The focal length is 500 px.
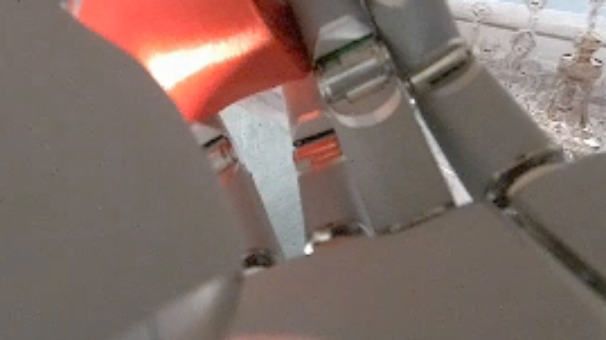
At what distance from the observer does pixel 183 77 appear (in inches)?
4.69

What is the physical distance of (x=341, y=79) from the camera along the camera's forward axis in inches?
4.34

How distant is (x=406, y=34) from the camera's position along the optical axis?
0.110m

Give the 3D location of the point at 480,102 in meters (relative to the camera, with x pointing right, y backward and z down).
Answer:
(0.035, -0.105, -0.013)

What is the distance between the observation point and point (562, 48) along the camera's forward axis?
0.501 meters

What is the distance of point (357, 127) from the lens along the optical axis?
10.9 cm

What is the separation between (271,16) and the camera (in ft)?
0.372

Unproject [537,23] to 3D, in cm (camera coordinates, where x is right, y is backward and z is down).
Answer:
(22.3, -51.1, -13.2)

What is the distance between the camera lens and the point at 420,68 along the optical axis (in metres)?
0.111

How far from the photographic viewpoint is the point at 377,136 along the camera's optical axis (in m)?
0.107

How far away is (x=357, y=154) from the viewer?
108 millimetres
